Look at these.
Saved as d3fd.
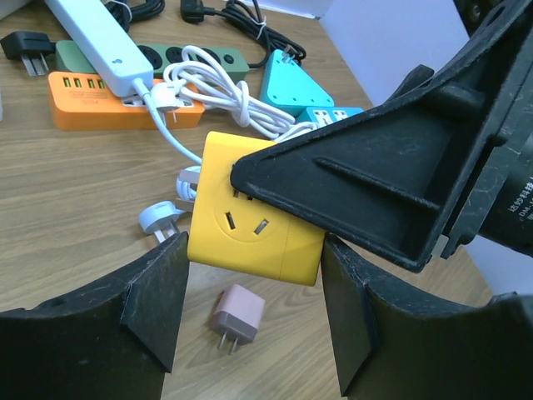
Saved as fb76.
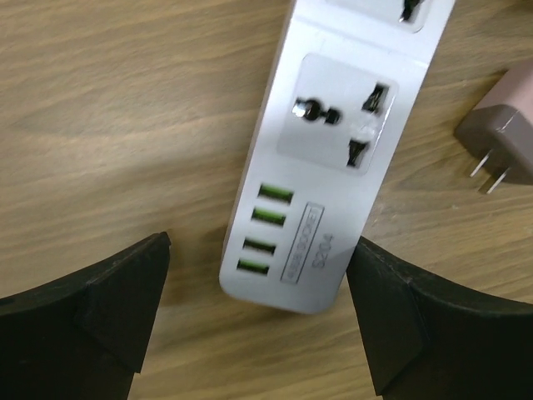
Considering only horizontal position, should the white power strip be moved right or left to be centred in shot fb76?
left
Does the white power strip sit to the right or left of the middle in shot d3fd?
left
